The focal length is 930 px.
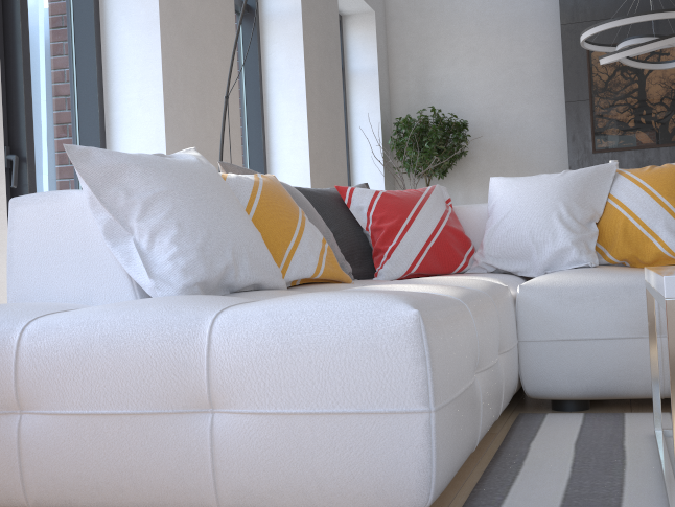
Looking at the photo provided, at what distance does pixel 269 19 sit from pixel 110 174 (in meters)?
4.95

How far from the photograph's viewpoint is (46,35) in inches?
179

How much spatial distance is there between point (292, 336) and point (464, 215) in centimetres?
230

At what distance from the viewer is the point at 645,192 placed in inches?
133

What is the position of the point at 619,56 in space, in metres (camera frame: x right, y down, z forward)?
(1.98, -1.38, 6.52)

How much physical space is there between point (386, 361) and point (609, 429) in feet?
3.81

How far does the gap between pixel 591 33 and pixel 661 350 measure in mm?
4338

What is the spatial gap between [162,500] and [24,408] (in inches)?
13.2

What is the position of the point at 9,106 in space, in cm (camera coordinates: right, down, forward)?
(-147, -66, 415)

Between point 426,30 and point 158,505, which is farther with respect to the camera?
point 426,30

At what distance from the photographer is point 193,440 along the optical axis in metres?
1.70

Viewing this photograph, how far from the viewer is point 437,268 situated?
3.54 m

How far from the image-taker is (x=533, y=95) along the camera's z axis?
9.11m

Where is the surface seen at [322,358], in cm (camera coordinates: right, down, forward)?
(-3, 18, 162)

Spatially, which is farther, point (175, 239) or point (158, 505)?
point (175, 239)

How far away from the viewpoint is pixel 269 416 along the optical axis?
64.7 inches

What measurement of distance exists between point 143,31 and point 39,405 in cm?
327

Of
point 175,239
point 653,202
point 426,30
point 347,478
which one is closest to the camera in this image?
point 347,478

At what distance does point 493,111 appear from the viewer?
30.2ft

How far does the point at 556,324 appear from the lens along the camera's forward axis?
9.23ft

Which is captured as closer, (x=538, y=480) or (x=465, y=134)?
(x=538, y=480)

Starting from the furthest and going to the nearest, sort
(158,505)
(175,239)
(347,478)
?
(175,239)
(158,505)
(347,478)

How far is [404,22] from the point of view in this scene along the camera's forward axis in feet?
31.1
